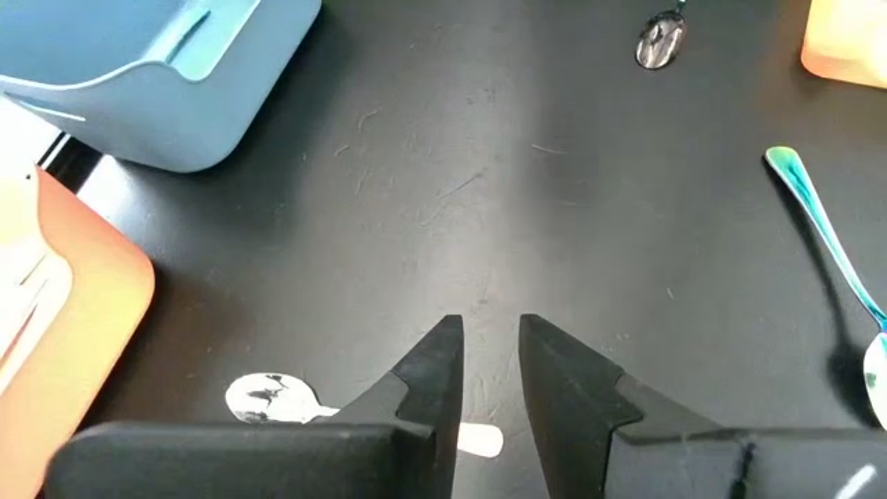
Q: To push the iridescent teal-handled spoon @ column 783, row 158 off the farther of the photo's left and right edges, which side of it do I poke, right or left?
A: right
Q: If the items were numbered upward starting from the bottom of the picture, which of the metal spoon @ column 663, row 32 or the iridescent teal-handled spoon @ column 783, row 158 gets the larger number?
A: the metal spoon
